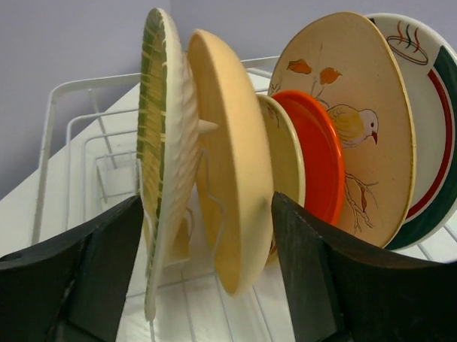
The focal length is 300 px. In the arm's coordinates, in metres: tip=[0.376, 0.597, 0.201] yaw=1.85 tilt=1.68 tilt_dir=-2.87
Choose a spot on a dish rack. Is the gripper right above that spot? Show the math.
Dish rack: at (195, 311)
Going straight down, the gripper lands at: (213, 316)
Offset right in the image ~ -0.016 m
Offset up in the image ~ 0.003 m
Image right, in the arm's axes = (cos(yaw), sin(yaw)) = (cos(1.85), sin(1.85)) = (-0.276, 0.961)
Image up, in the arm's axes = (-sin(yaw), cos(yaw)) = (-0.961, -0.276)
Move = offset right * image right + offset up * image up = -0.016 * (-0.276, 0.961) + 0.003 * (-0.961, -0.276) = (0.002, -0.016) m
Goal = tip + move = (0.376, 0.597) + (0.002, -0.016) = (0.378, 0.581) m
Length of the move = sqrt(0.002**2 + (-0.016)**2) = 0.016 m
Lined up (within 0.02 m)? 0.016 < 0.02, so yes
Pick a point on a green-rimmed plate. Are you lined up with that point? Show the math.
Green-rimmed plate: at (424, 55)
Going straight down, the gripper lands at: (213, 316)
Offset right in the image ~ 0.147 m
Offset up in the image ~ 0.098 m
Image right, in the arm's axes = (cos(yaw), sin(yaw)) = (cos(1.85), sin(1.85)) = (-0.276, 0.961)
Image up, in the arm's axes = (-sin(yaw), cos(yaw)) = (-0.961, -0.276)
Move = offset right * image right + offset up * image up = 0.147 * (-0.276, 0.961) + 0.098 * (-0.961, -0.276) = (-0.135, 0.114) m
Goal = tip + move = (0.376, 0.597) + (-0.135, 0.114) = (0.241, 0.711) m
Length of the move = sqrt((-0.135)**2 + 0.114**2) = 0.177 m
Lined up (within 0.02 m)? 0.177 >= 0.02, so no
